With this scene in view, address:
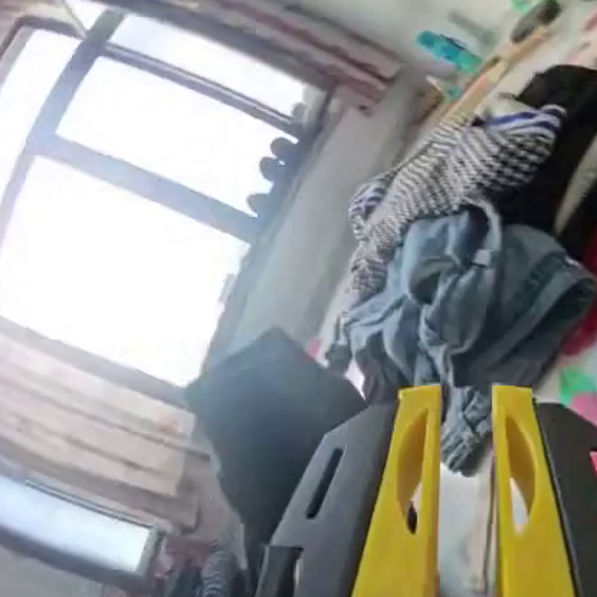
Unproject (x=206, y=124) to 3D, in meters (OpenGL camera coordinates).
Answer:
(-0.556, 0.968, -2.256)

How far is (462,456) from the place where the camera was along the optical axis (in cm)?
41.3

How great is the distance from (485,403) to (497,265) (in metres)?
0.158

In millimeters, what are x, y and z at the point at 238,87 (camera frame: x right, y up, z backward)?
(-401, 1173, -2211)

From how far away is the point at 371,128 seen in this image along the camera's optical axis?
80.49 inches

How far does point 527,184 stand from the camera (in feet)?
1.357

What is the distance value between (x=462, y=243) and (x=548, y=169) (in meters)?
0.139

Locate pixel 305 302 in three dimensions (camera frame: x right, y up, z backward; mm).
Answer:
(36, -22, -2169)

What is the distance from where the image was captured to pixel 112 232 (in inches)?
90.07

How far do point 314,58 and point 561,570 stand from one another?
6.664 feet

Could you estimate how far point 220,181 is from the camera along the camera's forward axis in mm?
2288

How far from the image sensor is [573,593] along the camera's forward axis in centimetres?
4.2

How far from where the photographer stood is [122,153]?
2275mm

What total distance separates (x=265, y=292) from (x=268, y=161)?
0.716 metres

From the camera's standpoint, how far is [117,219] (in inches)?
90.14

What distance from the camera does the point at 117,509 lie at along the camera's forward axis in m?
1.932
